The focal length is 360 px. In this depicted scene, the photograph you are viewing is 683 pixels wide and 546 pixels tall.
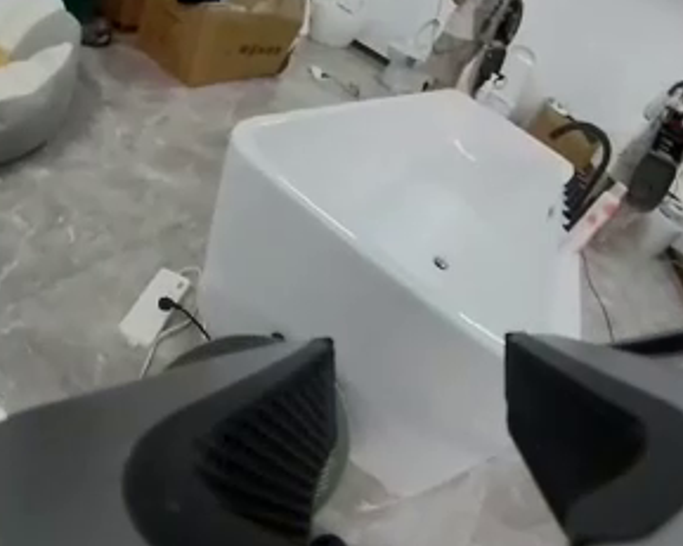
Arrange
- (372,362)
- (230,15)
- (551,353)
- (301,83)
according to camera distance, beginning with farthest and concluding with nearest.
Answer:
(301,83) → (230,15) → (372,362) → (551,353)

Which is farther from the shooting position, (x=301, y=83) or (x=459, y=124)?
(x=301, y=83)

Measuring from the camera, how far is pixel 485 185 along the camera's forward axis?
62.78 inches

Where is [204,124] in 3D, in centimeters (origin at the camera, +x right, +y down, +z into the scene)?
(-65.1, -64.5, 151.9)

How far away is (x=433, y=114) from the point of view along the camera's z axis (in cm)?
130.6

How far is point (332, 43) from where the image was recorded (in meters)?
3.167

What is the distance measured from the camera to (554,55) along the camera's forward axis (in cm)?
254.3

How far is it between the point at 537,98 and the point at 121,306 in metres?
3.594

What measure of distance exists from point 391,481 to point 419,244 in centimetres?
80.2

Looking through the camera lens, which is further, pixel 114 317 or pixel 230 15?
pixel 230 15

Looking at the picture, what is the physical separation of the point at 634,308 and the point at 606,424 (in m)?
2.592

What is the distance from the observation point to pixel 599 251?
7.496ft

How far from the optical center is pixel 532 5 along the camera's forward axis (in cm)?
239.7

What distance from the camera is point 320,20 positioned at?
9.837ft

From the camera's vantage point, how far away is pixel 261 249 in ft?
2.122

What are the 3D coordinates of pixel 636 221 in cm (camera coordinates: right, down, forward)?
(265.6, -32.3, 254.6)

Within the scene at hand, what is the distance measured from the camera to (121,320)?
0.878m

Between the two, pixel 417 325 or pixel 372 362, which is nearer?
pixel 417 325

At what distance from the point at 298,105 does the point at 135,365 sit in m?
1.684

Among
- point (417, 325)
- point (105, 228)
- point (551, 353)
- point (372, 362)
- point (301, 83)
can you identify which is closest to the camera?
point (551, 353)

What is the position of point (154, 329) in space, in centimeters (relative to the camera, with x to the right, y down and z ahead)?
(-45.5, 15.2, 87.9)

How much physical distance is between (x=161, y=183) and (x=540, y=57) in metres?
3.373

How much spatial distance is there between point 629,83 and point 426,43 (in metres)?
2.062
